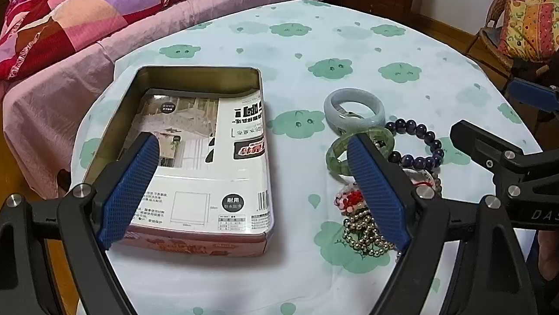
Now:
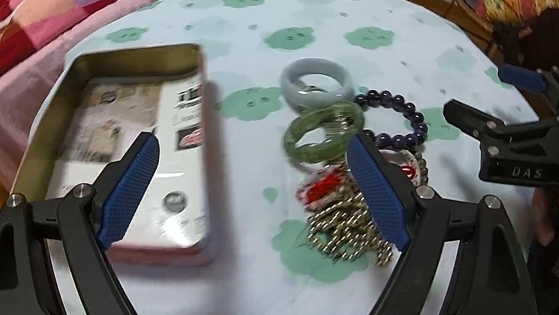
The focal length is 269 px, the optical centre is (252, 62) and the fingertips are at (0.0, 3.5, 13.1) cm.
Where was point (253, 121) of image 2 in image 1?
[300, 139]
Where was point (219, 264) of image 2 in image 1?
[272, 255]
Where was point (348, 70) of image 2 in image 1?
[381, 100]
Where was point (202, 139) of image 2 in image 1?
[260, 151]
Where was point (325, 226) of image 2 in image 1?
[357, 227]
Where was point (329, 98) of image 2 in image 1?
[365, 123]
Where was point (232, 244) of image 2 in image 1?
[281, 239]
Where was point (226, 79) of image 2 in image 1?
[276, 101]
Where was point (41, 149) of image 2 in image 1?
[107, 149]
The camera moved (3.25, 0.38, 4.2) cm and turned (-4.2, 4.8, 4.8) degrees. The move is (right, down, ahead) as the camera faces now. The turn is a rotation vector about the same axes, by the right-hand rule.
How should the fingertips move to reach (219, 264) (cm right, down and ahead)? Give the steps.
Same point in image 1: (272, 255)
Lens distortion: too large to triangulate
Depth by eye ~ 13.9 cm
Right of the camera ~ -2.2 cm
Down from the camera ~ 13.3 cm
Offset = (right, down, depth) - fingertips = (-2.2, 13.3, 13.9) - (0.0, 3.5, 13.1) = (-2.2, 9.8, 0.8) cm
Between the fingers? no
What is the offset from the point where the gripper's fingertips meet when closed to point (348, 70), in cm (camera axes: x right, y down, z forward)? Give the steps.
Same point in image 1: (381, 100)
Lens distortion: too large to triangulate
Depth by eye ~ 28.5 cm
Right of the camera ~ 10.7 cm
Down from the camera ~ 0.9 cm
Offset = (right, down, depth) - fingertips = (10.7, 0.9, 28.5) - (0.0, 3.5, 13.1) = (10.7, -2.6, 15.4) cm
Between the fingers? no
